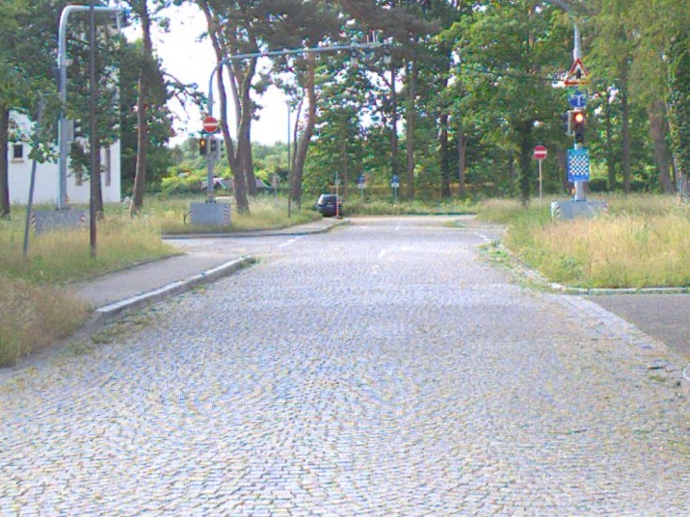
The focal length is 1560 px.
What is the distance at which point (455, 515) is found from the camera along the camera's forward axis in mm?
7462

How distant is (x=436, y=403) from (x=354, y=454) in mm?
2240

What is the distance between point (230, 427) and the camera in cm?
1032

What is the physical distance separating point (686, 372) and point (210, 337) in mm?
5539

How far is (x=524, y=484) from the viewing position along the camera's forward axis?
809 cm

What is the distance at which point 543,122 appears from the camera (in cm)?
7606

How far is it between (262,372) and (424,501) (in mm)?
5902

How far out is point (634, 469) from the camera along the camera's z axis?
8.75 meters

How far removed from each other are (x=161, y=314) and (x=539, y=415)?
10425 millimetres

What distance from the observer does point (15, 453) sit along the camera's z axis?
9.66 metres

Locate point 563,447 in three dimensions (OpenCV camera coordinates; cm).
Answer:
(132, 109, 939)

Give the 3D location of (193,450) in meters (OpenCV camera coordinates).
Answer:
(-0.90, 1.09, 9.42)

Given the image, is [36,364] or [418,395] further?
[36,364]

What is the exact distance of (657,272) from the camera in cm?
2427

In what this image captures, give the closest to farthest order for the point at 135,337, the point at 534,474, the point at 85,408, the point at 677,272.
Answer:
1. the point at 534,474
2. the point at 85,408
3. the point at 135,337
4. the point at 677,272

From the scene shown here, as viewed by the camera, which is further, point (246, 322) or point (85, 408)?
point (246, 322)

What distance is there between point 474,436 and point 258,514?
2472 mm

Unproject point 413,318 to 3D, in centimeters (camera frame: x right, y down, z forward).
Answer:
(82, 68, 1844)

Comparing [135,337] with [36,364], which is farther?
[135,337]

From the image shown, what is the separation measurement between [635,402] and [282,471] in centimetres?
378

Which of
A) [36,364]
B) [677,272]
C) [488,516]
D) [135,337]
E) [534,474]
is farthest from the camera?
[677,272]

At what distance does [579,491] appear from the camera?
815 cm

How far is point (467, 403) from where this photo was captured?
11.3 metres
